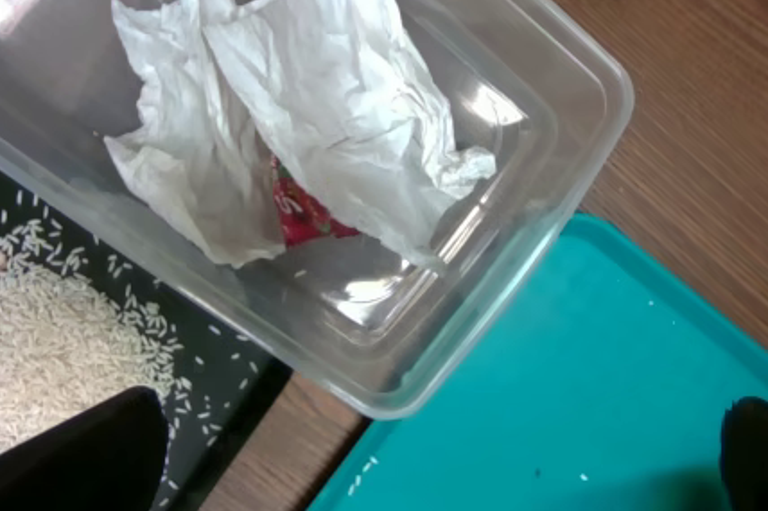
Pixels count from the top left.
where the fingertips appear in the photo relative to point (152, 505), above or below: above
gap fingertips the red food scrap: 196 mm
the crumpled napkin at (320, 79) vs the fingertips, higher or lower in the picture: higher
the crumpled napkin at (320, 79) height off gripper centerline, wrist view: 4 mm up
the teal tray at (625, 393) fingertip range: 306 mm
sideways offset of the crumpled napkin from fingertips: 65 mm left
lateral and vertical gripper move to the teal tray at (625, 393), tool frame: 112 mm right and 192 mm down
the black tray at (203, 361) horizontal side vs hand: left
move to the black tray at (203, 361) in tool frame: 136 mm left, 141 mm down and 182 mm forward
